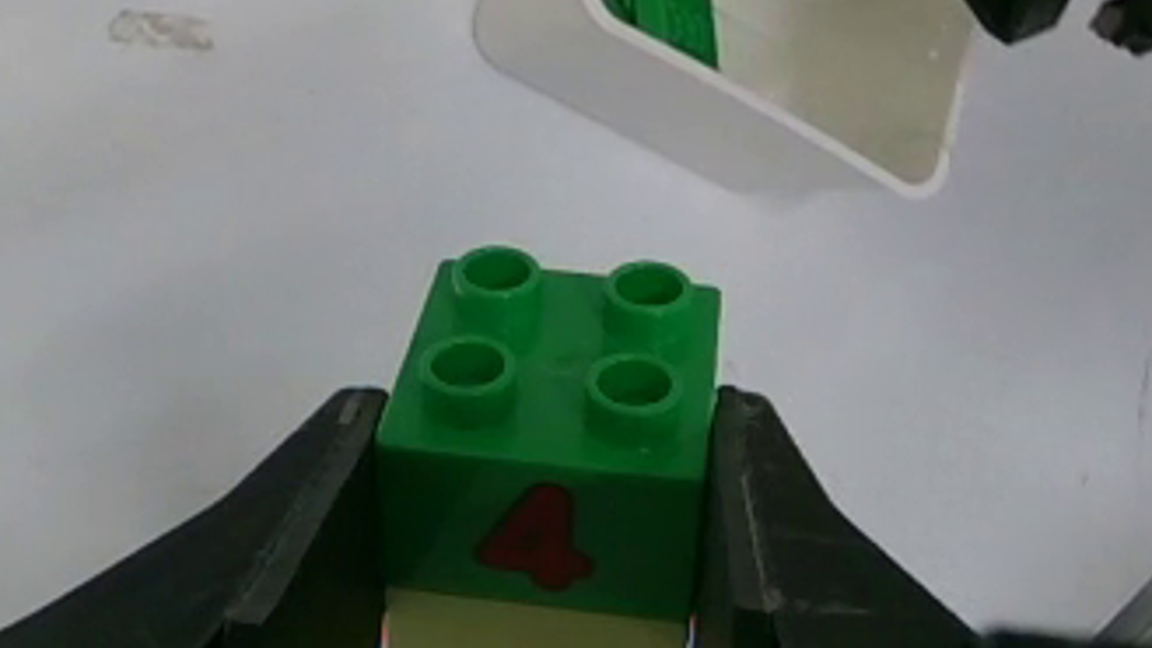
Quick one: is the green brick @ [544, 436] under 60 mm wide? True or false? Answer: true
